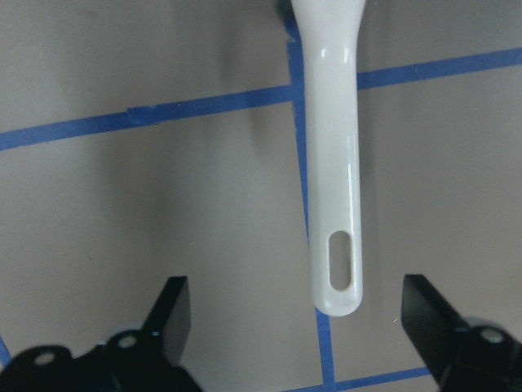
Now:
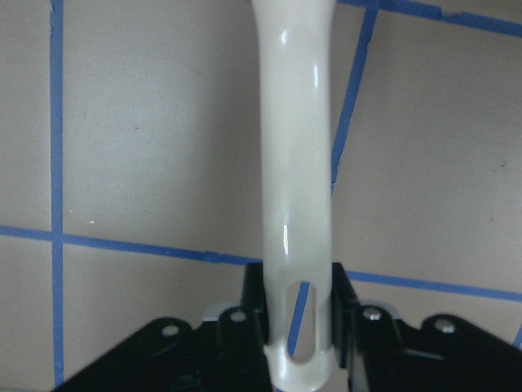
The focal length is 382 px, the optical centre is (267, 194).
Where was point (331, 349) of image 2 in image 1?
moved
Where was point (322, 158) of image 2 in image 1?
moved
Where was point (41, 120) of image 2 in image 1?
out of view
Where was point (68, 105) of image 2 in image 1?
out of view
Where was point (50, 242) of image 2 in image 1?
out of view
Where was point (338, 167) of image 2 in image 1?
out of view
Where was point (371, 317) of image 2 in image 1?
on the gripper
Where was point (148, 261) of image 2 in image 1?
[51, 157]
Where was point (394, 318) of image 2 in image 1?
on the gripper
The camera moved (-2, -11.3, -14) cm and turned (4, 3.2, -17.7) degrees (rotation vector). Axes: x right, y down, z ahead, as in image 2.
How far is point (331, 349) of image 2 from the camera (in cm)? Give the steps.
In image 1: it moved, so can't triangulate
Estimated depth ≈ 14.1 cm
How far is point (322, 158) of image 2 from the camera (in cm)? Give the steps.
In image 1: it moved, so can't triangulate
Estimated depth ≈ 13.3 cm
